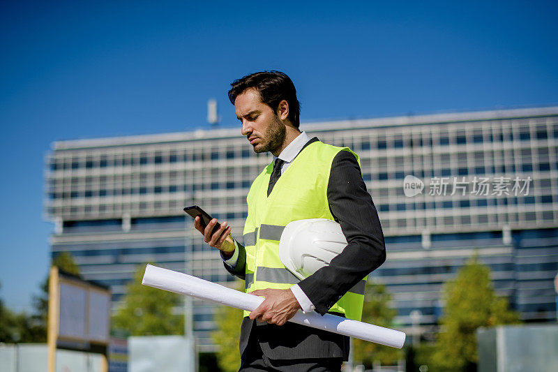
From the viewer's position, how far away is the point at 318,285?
237 cm

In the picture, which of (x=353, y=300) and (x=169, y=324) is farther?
(x=169, y=324)

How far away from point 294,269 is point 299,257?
0.23 ft

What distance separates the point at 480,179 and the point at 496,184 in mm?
172

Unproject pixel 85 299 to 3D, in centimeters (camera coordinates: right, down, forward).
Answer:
(-359, 211, 1301)

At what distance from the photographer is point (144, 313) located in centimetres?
5538

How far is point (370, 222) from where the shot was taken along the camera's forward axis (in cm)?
245

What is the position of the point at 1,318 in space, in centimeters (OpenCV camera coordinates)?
(-2040, 975, 5153)

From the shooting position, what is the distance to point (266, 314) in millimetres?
2344

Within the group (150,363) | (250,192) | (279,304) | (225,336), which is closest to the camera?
(279,304)

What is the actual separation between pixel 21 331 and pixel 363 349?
984 inches

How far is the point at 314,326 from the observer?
7.98 ft

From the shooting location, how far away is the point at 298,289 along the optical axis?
7.79 feet

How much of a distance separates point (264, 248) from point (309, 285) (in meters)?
0.32

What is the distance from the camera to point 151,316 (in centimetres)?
5466

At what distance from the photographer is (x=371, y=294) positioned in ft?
163

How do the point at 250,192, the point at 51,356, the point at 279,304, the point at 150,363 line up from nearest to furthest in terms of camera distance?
the point at 279,304
the point at 250,192
the point at 51,356
the point at 150,363

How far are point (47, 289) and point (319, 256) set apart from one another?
51211mm

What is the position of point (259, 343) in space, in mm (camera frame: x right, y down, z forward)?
(-73, 582, 2584)

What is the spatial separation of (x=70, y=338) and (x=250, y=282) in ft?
33.1

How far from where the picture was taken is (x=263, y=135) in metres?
2.74

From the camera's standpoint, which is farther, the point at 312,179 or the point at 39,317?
the point at 39,317

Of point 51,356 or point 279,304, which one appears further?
point 51,356
